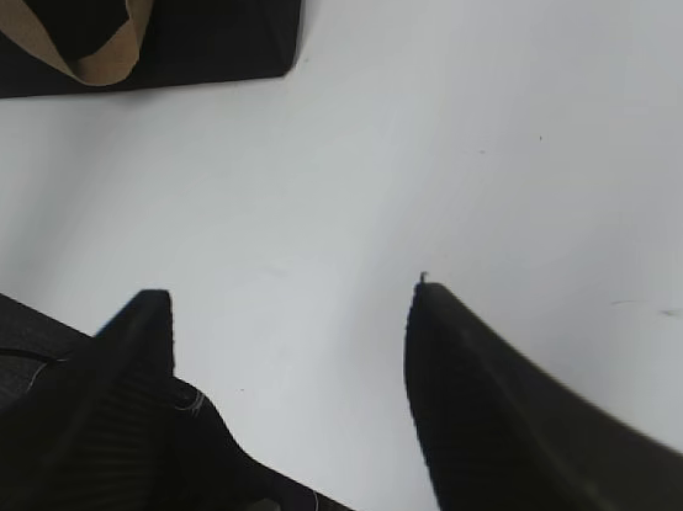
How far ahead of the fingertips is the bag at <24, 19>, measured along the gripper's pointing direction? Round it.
30 centimeters

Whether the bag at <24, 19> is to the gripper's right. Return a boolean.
false

